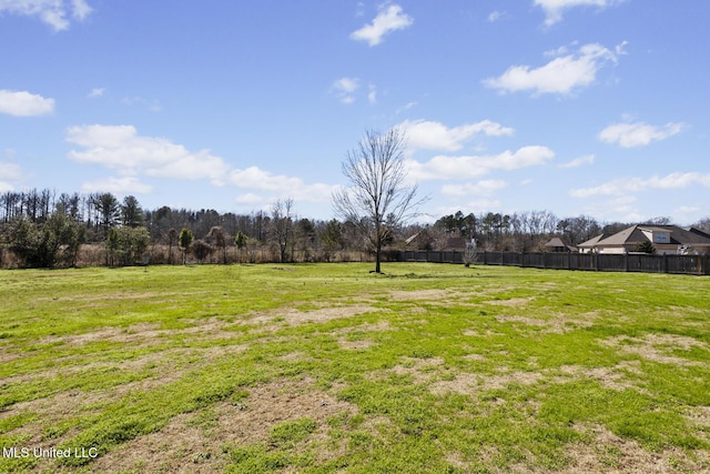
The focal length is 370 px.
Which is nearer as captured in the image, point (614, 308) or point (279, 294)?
point (614, 308)

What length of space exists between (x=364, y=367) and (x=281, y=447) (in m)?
2.02

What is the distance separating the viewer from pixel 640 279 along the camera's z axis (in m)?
18.4

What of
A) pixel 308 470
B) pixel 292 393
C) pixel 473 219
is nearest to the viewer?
pixel 308 470

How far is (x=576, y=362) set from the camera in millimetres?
5320

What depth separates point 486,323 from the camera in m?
7.67

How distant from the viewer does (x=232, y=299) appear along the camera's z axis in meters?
10.9

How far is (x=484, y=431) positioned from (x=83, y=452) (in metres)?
3.41

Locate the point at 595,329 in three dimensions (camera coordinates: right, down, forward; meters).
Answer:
(4.79, 1.84, 7.30)

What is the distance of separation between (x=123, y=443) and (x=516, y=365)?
4705mm

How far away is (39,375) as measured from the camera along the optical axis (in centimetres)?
464

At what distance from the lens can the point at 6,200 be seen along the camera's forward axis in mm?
58156

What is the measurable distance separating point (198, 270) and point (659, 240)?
42279 mm

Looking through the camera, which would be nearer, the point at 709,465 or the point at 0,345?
the point at 709,465

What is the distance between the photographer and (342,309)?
9242 mm

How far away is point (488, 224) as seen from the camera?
69.4 meters

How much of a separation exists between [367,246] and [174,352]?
3182 cm

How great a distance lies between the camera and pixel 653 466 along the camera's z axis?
9.50ft

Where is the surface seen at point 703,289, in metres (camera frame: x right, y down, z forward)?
(12.99, 1.94, 13.62)

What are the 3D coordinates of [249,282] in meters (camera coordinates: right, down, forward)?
(-4.75, 2.04, 16.42)

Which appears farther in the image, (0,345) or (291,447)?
(0,345)

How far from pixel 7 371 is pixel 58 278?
1694 centimetres

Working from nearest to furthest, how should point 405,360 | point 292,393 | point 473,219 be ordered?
point 292,393, point 405,360, point 473,219
